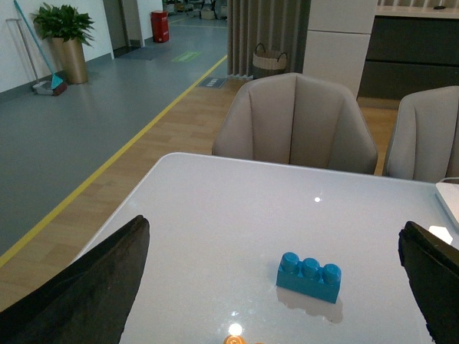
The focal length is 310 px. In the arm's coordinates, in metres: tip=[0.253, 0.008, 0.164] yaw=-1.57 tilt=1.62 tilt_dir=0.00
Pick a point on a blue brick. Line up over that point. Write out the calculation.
Blue brick: pixel (308, 277)
Going straight down, the gripper lands: below the picture
Offset right in the picture ~ 0.093 m
Offset up in the picture ~ 0.245 m
Picture right, in the arm's axes = (cos(yaw), sin(yaw)) = (cos(-1.57), sin(-1.57)) = (0.001, -1.000)
Picture up, in the arm's axes = (-sin(yaw), cos(yaw)) = (1.000, 0.001)
Move = offset right * picture right + offset up * picture up = 0.093 * (0.001, -1.000) + 0.245 * (1.000, 0.001) = (0.245, -0.093) m
Goal = tip + move = (0.253, 0.008) + (0.245, -0.093) = (0.498, -0.085) m
Length of the move = sqrt(0.245**2 + (-0.093)**2) = 0.262 m
Lined up to begin with (within 0.02 m)? 0.262 >= 0.02, so no
